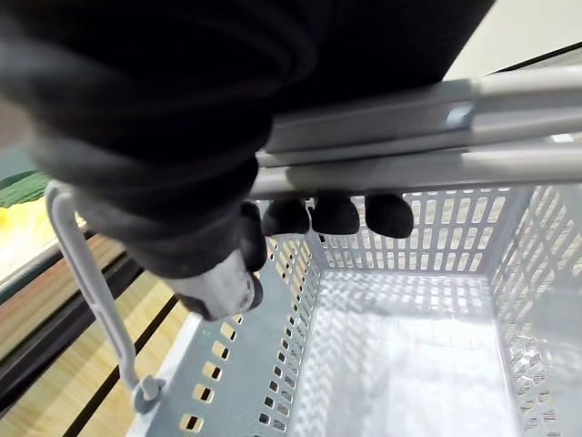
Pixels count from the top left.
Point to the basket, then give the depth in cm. x=409, y=364, 31.5 cm
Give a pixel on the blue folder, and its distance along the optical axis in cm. Blue folder not visible
